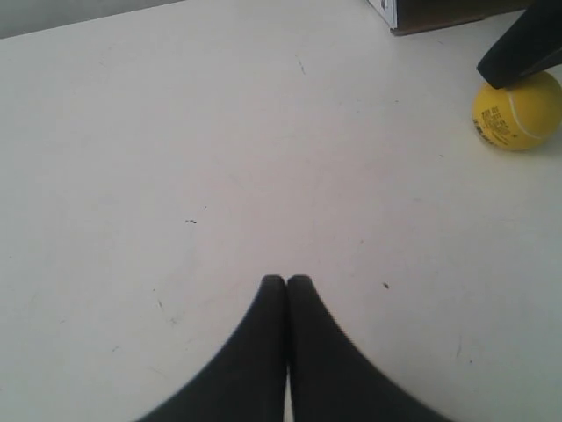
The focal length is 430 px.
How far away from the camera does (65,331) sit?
0.248 meters

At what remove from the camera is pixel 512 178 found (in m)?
0.291

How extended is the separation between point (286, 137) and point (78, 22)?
474 mm

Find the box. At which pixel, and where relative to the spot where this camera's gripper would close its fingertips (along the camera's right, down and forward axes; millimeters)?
(438,13), offset (162, -214, 328)

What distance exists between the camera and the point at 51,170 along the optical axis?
358 millimetres

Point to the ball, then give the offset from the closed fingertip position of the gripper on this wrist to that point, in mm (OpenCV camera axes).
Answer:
(516, 111), offset (154, -84, 166)

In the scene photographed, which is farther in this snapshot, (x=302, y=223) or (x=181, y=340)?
(x=302, y=223)

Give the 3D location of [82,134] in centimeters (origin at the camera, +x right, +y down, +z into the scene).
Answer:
(-17.7, -5.2, 39.2)

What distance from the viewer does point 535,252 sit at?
247mm

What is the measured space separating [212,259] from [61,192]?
0.147 meters

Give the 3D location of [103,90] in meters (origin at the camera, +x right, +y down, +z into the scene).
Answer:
(-0.181, -0.104, 0.448)

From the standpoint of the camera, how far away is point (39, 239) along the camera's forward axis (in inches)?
11.90

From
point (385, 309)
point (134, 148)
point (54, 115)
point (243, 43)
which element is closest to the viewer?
point (385, 309)

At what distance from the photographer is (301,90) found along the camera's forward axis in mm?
401

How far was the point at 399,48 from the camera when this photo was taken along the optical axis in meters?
0.433

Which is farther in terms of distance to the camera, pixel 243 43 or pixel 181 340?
pixel 243 43

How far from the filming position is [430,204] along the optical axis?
11.12 inches

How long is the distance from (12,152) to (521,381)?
407 mm

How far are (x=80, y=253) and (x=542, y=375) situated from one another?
270 millimetres
